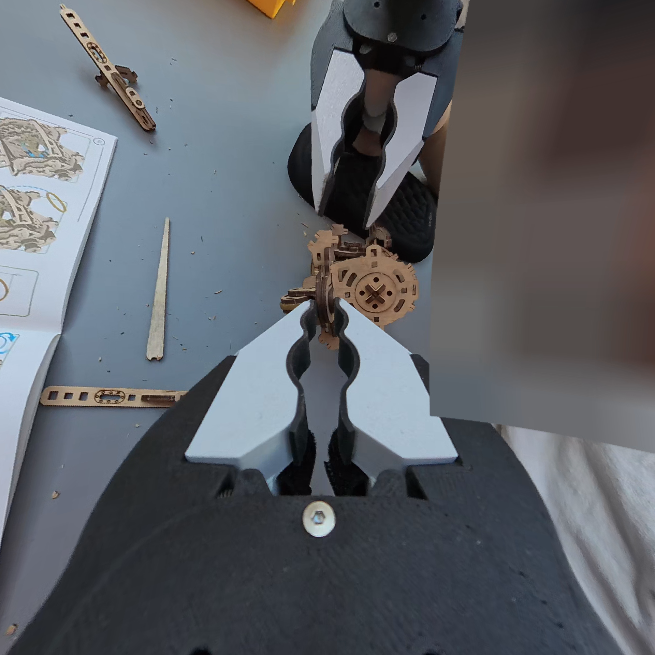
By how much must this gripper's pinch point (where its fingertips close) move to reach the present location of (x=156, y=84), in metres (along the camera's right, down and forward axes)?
(-0.144, -0.192, 0.080)

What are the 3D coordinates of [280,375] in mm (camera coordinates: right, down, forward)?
(-15, 15, 87)

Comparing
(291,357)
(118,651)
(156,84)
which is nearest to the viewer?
(118,651)

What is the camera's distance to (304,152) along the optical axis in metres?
0.266

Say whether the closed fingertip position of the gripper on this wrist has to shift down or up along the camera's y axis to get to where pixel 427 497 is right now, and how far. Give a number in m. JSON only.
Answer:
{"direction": "down", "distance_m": 0.050}

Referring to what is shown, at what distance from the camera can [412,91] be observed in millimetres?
179

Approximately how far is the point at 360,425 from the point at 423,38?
9.42 inches

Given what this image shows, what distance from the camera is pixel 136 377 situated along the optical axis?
0.162 metres

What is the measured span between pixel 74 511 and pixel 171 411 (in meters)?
0.118

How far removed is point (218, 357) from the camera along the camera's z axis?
0.611 feet

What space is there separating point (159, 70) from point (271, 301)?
0.747ft

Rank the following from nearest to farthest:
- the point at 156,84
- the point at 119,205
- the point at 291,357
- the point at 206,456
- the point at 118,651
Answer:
1. the point at 118,651
2. the point at 206,456
3. the point at 291,357
4. the point at 119,205
5. the point at 156,84

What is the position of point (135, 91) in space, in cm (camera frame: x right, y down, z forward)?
(-14.0, -17.2, 20.0)

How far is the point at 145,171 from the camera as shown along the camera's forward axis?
0.205 m

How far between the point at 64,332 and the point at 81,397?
38 millimetres

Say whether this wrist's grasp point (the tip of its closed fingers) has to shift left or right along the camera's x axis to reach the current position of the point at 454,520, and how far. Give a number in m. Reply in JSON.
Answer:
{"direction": "right", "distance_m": 0.024}

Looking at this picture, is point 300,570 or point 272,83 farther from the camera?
point 272,83

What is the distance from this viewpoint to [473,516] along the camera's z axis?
54mm

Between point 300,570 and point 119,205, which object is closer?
point 300,570

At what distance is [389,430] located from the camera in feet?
0.229

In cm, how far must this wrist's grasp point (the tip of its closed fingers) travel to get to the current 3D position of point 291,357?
6.4

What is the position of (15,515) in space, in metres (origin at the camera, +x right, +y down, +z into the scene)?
(-0.141, 0.085, 0.124)

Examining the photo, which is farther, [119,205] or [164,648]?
[119,205]

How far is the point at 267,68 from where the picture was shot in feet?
1.003

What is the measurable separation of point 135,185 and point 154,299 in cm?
9.0

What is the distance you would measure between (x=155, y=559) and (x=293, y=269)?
0.692ft

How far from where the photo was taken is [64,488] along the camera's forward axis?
13.4 cm
